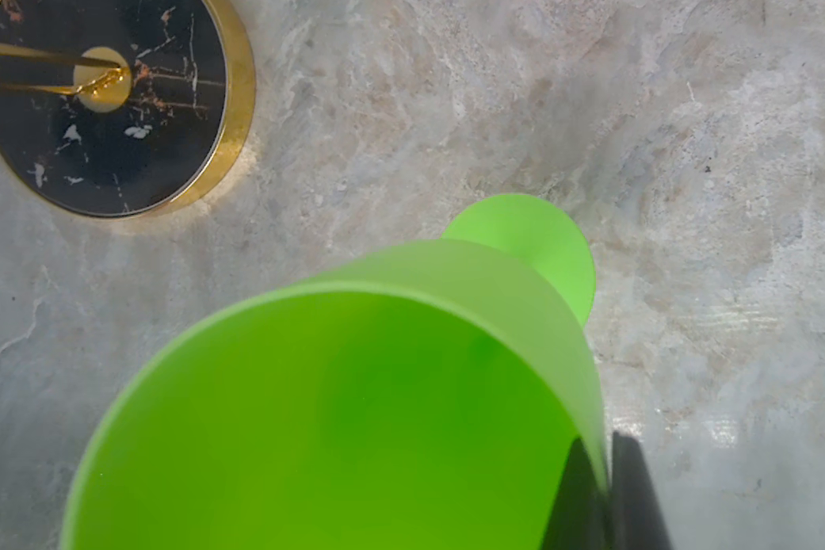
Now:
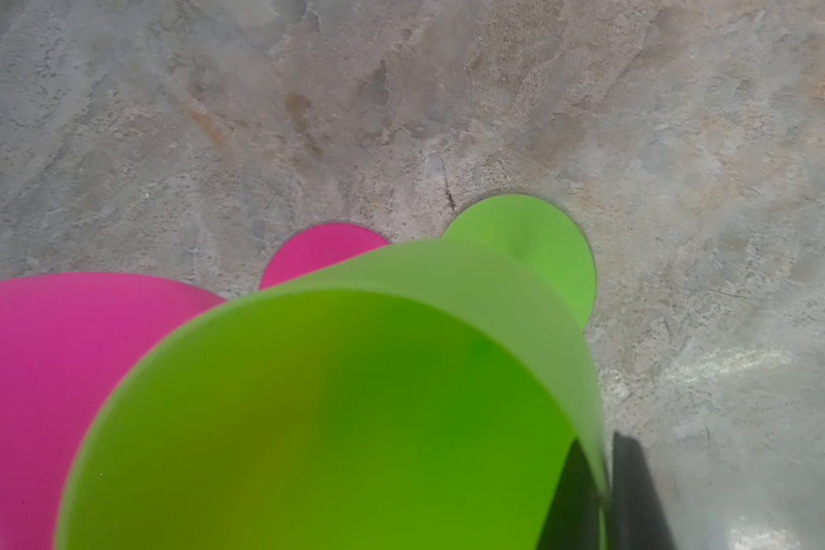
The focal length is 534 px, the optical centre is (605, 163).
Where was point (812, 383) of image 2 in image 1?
out of view
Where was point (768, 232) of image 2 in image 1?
out of view
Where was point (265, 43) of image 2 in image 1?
out of view
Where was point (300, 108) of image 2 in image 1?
out of view
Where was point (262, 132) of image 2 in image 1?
out of view
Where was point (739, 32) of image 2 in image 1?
out of view
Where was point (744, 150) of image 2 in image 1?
out of view
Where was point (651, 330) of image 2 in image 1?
out of view
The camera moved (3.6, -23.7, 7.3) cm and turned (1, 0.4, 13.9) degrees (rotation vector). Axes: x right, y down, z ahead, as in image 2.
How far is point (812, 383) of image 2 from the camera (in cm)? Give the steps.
Same point in image 1: out of view, so can't triangulate
Estimated depth: about 24.2 cm
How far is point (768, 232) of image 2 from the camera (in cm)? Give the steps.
Same point in image 1: out of view, so can't triangulate
Estimated depth: about 24.2 cm
